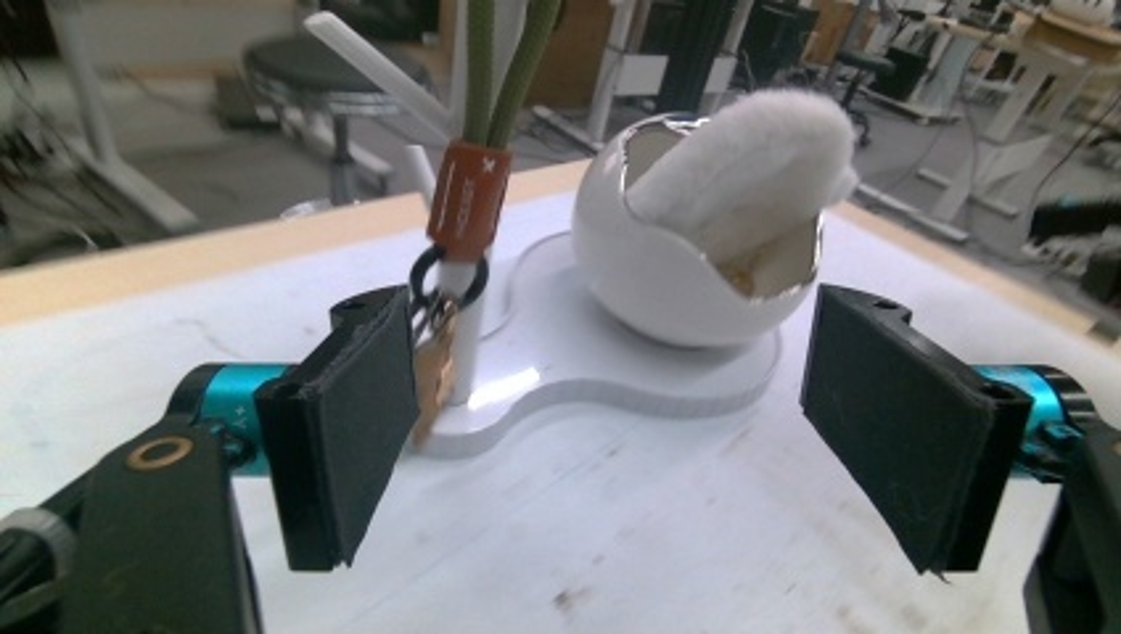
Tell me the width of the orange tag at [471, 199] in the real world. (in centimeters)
2.2
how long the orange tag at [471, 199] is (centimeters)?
3.9
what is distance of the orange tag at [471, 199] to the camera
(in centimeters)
18.8
